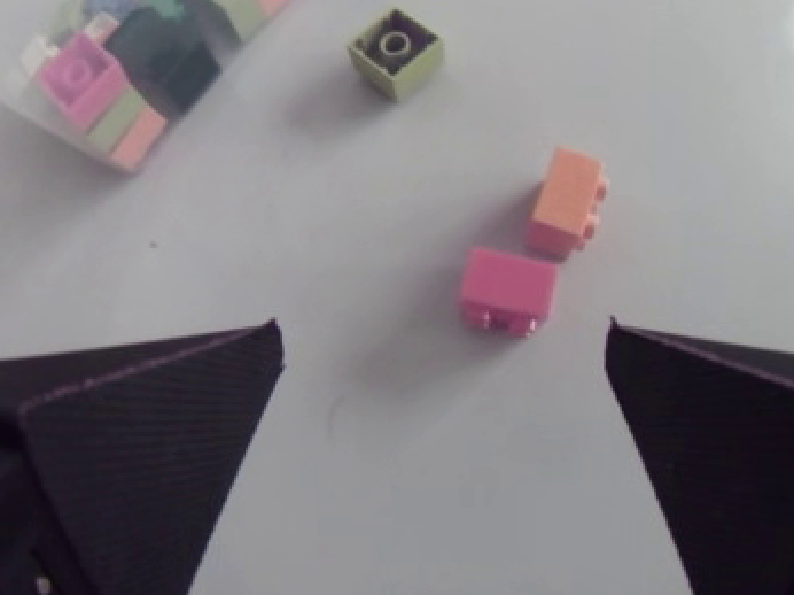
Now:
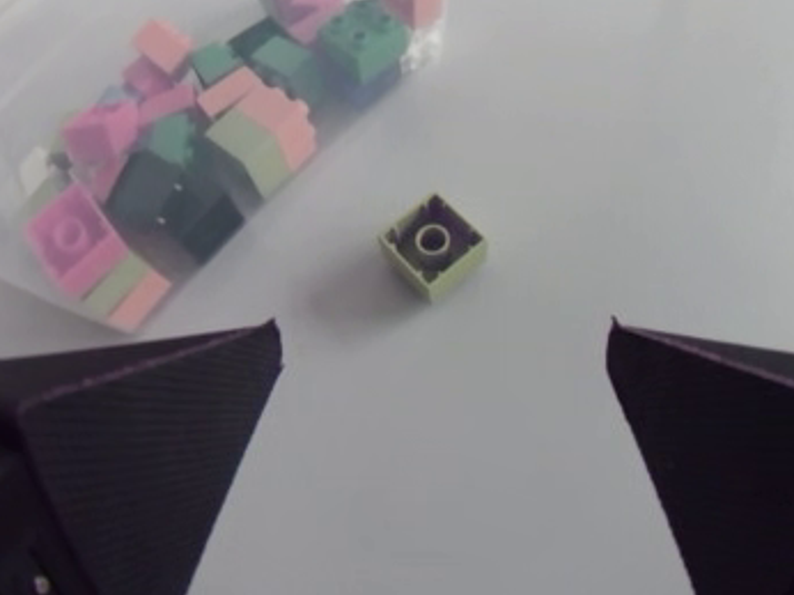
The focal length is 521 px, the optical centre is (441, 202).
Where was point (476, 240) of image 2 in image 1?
[433, 39]
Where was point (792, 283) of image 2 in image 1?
[734, 89]
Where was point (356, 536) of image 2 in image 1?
[340, 322]
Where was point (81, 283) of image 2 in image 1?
[87, 115]
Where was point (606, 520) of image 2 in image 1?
[571, 293]
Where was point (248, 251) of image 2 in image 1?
[233, 89]
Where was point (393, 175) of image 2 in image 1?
[358, 12]
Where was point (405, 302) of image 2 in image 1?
[372, 102]
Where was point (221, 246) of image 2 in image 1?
[209, 88]
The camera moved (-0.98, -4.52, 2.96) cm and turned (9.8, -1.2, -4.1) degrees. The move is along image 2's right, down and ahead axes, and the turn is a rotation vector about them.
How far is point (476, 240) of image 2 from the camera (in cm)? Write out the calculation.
In image 1: (433, 39)
Lens distortion: small
Corrected for the turn = (433, 39) rotated by (-9.8, 1.2, 4.1) degrees = (452, 133)
Shift in y = 133 - 240 = -107 px
Pixels from centre = 133 - 202 = -69 px
Depth = (focal length * move down - pixels from centre * move ahead) / shift = (521 * (-4.52) - (-69) * 2.96) / (-107) = (-2354.92 - (-204.24)) / (-107) = -2150.68 / (-107) = 20.1 cm
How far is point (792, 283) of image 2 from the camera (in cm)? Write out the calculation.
In image 1: (734, 89)
Lens distortion: too large to triangulate
Depth ~ 20.5 cm
